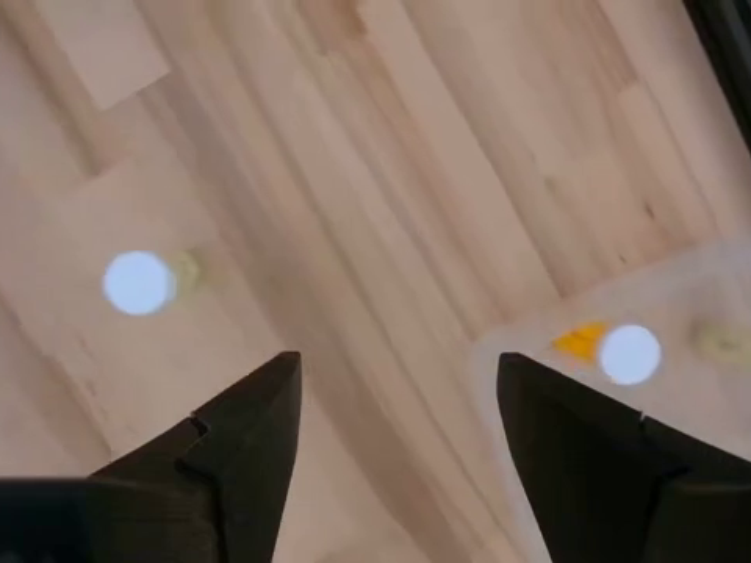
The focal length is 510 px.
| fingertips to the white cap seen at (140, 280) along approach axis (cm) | 9.8 |
